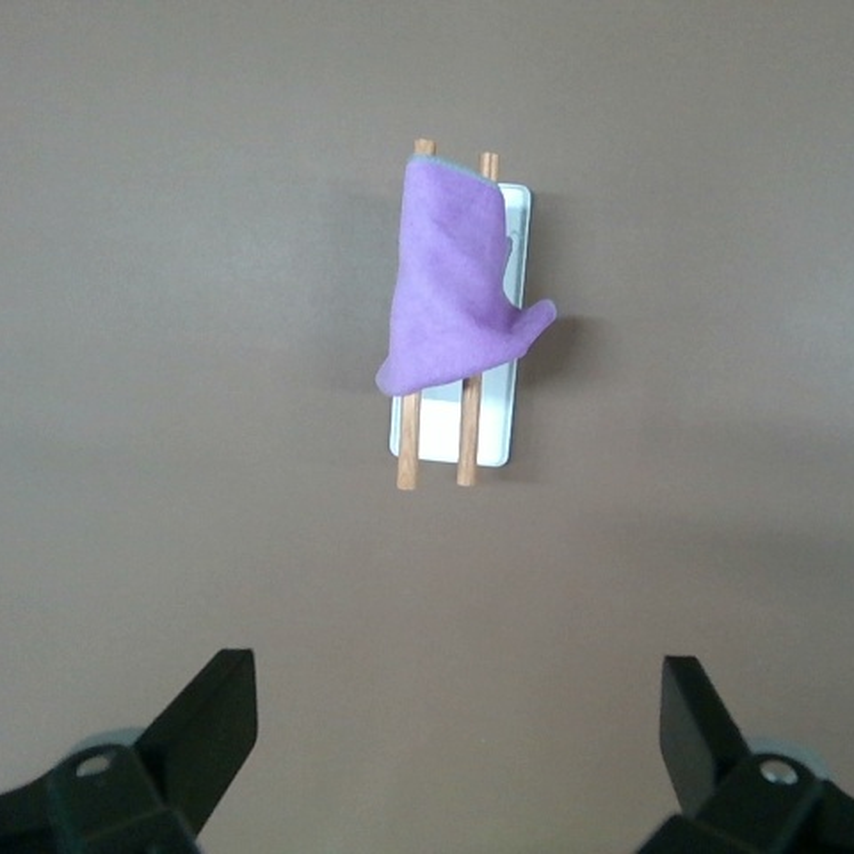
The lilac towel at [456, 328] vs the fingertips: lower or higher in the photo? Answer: higher
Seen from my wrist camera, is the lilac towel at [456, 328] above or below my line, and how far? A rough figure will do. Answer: up: 0.11 m
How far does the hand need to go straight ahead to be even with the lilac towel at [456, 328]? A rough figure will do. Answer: around 0.30 m
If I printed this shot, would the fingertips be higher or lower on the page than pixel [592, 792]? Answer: higher
